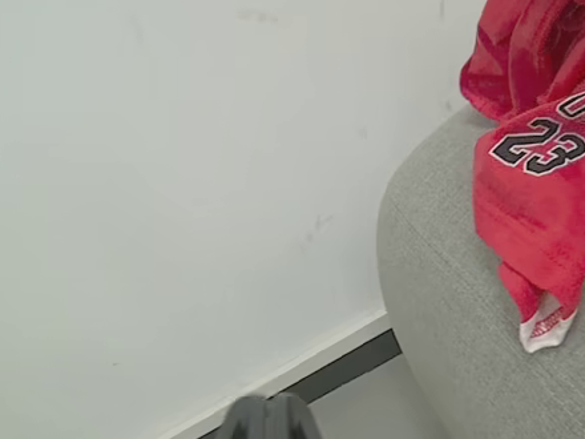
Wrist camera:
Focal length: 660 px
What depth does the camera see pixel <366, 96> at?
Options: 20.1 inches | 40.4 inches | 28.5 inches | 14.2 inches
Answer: 28.5 inches
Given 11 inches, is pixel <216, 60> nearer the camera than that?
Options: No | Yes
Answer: No
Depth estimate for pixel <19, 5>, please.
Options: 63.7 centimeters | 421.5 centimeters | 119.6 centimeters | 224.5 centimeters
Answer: 63.7 centimeters
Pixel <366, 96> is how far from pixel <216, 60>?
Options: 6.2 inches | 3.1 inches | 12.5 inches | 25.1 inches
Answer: 6.2 inches
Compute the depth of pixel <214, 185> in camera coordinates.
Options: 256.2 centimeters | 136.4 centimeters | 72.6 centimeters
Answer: 72.6 centimeters
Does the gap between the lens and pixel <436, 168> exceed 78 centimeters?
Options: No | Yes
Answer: No
